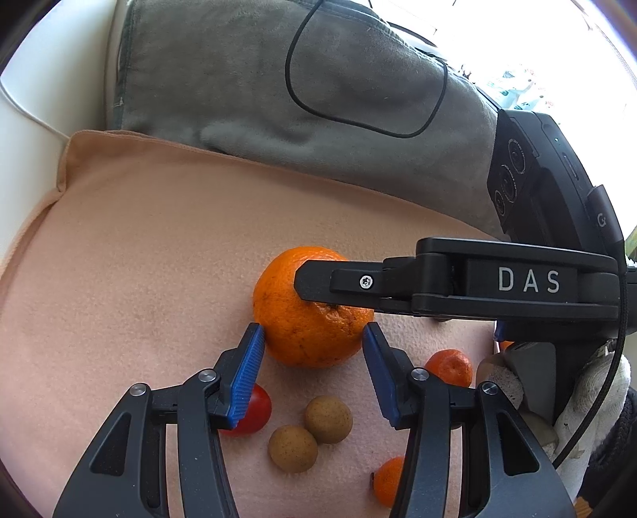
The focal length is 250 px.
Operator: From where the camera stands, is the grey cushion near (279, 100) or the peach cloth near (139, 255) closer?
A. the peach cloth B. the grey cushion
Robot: A
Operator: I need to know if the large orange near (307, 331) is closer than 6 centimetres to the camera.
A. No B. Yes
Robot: A
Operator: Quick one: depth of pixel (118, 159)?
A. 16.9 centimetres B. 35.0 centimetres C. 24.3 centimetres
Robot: A
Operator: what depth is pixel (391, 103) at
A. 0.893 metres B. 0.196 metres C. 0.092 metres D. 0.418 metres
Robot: B
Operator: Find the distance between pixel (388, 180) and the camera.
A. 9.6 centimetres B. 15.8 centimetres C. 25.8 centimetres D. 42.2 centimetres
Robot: C
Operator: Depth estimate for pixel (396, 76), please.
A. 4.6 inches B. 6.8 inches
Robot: B
